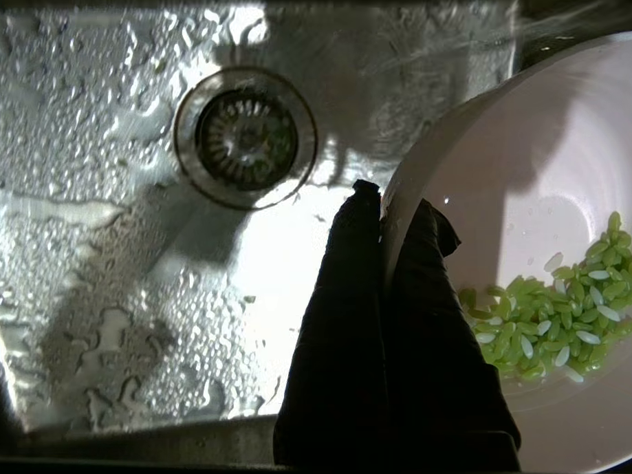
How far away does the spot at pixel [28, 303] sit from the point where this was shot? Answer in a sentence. As far as I can tell, the spot at pixel [28, 303] is 40.8 centimeters from the camera.
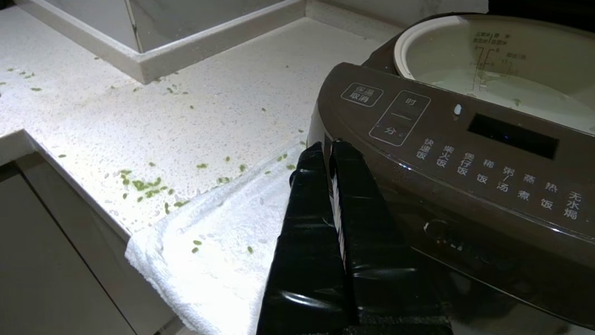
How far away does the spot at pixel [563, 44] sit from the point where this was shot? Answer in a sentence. As far as I can tell, the spot at pixel [563, 44] is 36.1 centimeters from the camera.
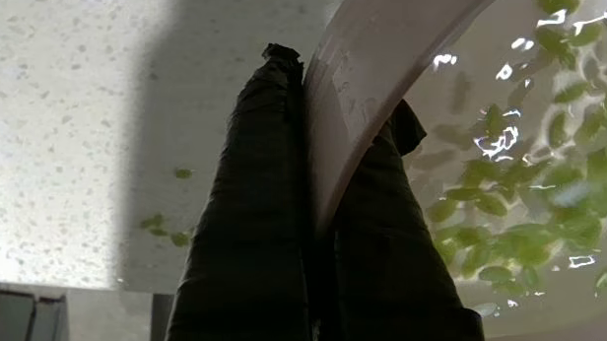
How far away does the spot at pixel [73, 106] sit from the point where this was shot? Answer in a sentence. As far as I can tell, the spot at pixel [73, 106] is 28.1 centimeters from the camera.
